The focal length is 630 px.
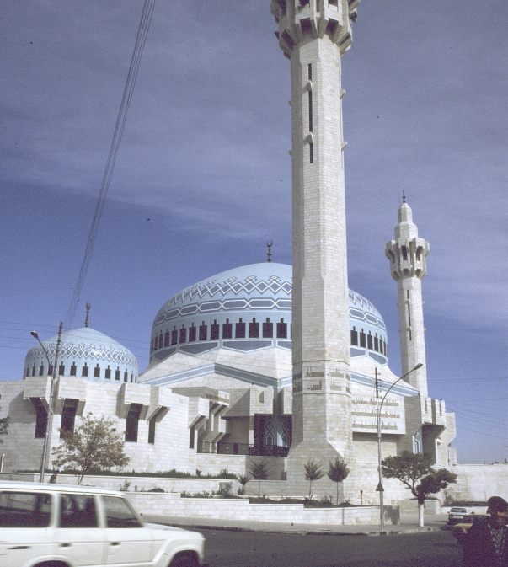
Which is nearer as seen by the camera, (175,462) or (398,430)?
(175,462)

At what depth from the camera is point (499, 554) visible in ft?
17.4

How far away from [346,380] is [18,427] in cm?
1541

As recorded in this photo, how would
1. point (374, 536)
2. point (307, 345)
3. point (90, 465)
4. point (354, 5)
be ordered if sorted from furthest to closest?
point (354, 5) → point (307, 345) → point (90, 465) → point (374, 536)

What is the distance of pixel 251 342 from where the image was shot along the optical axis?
149 ft

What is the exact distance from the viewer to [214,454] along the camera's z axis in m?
32.9

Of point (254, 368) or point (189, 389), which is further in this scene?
point (254, 368)

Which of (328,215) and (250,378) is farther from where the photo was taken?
(250,378)

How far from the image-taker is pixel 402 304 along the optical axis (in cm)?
4897

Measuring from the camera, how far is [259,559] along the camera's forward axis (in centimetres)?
1155

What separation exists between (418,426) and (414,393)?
3.59 meters

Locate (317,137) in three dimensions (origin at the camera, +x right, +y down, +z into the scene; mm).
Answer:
(3340, -7705, 33062)

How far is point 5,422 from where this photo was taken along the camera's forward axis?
28000 mm

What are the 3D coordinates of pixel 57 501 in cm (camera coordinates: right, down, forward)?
(-201, 224, 641)

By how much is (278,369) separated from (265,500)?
50.4 feet

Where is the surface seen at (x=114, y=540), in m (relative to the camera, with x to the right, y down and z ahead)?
(-1.49, 2.75, 6.68)

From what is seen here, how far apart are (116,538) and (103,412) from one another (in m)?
23.5

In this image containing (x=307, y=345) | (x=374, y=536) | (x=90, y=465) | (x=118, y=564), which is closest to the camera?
(x=118, y=564)

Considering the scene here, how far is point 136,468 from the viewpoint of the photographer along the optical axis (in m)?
29.5

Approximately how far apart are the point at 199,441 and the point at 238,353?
986 cm

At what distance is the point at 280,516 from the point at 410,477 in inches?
338

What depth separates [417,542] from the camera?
58.9 feet

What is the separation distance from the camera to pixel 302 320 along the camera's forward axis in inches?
1215
